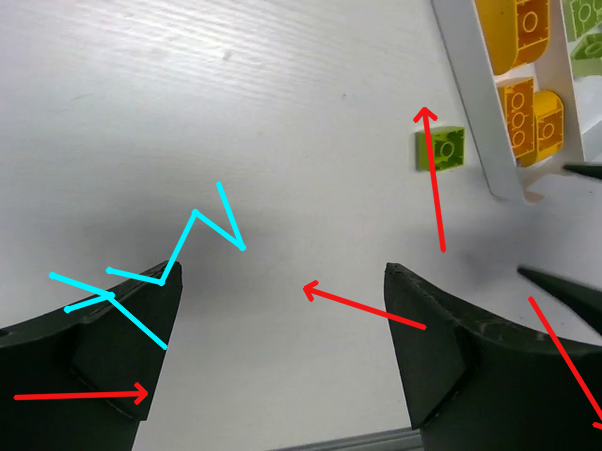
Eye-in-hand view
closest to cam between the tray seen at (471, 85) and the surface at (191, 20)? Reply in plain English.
Going with the surface at (191, 20).
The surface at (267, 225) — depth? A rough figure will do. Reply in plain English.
11 inches.
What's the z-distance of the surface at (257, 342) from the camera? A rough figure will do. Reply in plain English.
It's about 13 inches away.
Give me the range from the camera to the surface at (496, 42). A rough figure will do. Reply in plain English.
Around 11 inches.
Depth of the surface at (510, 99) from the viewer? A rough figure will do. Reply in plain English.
About 12 inches from the camera.
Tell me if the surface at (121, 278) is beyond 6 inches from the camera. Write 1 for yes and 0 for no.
1
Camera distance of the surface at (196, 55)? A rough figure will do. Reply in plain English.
Depth: 9 inches.
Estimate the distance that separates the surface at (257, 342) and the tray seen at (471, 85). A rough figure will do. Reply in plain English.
Close to 11 inches.
